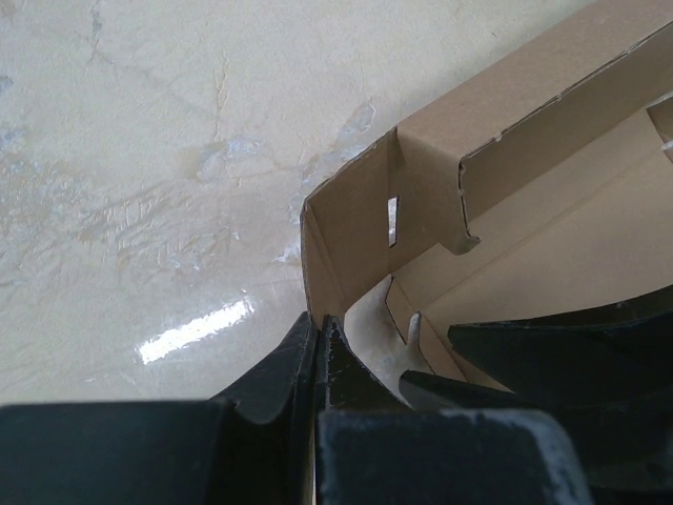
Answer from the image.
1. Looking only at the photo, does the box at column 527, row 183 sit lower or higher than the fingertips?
higher
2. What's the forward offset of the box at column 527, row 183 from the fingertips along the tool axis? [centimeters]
11.5
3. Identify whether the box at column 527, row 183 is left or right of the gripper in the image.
right
